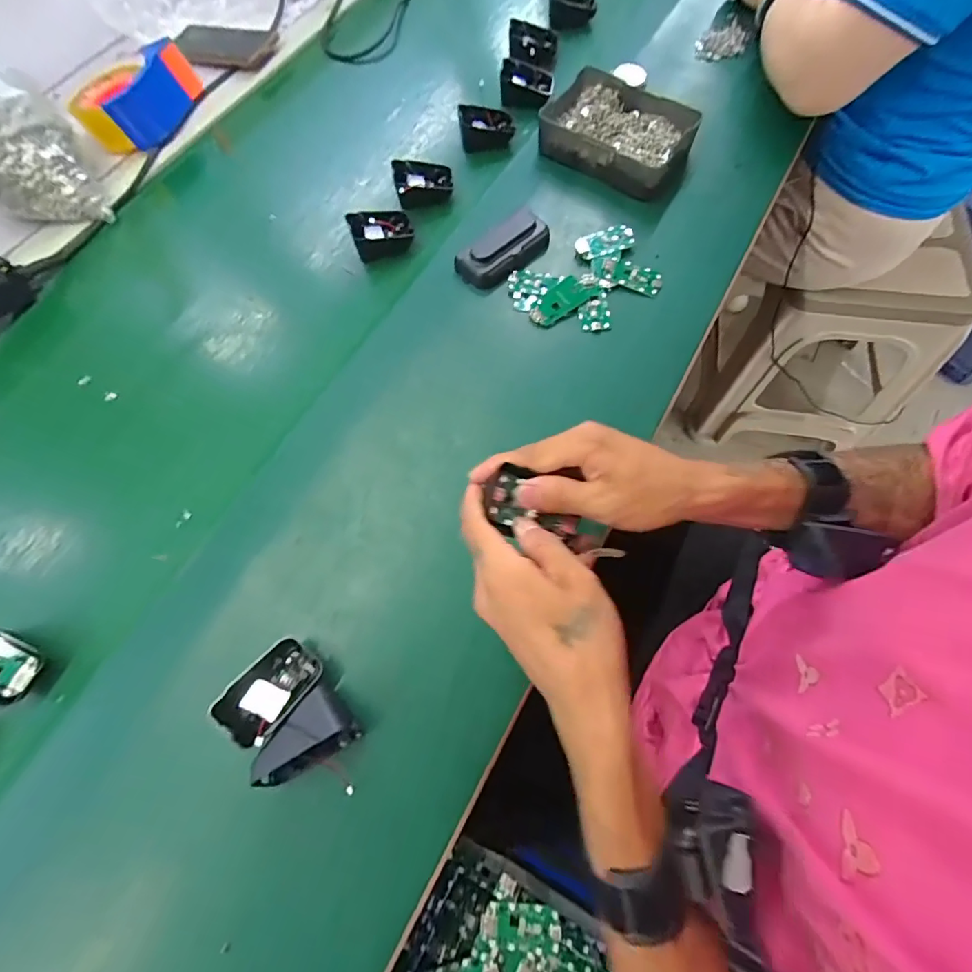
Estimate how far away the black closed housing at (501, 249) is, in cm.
53.4
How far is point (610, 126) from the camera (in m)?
0.568
